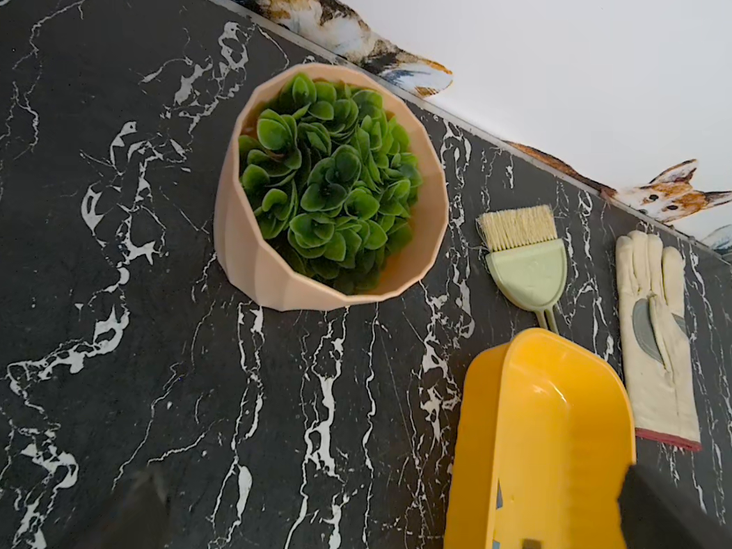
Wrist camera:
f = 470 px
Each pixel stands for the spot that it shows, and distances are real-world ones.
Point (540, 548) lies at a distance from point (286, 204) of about 356 mm.
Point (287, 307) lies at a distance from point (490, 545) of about 203 mm.
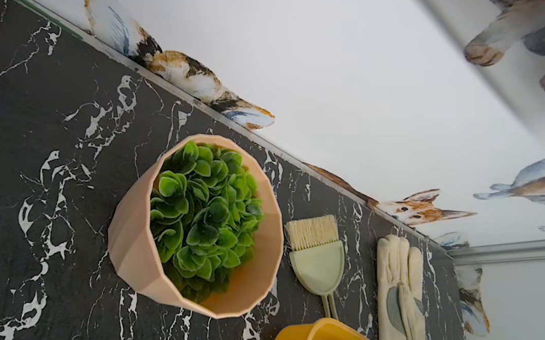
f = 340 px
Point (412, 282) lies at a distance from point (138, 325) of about 540 mm.
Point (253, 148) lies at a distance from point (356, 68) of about 165 mm.
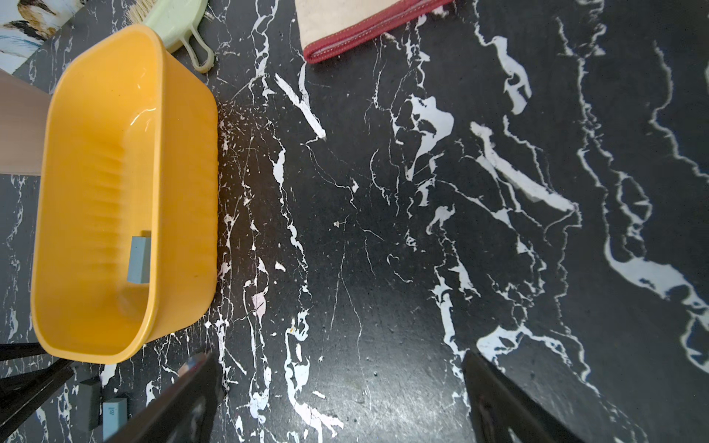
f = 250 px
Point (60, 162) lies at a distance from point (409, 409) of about 360 mm.
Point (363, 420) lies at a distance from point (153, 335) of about 156 mm.
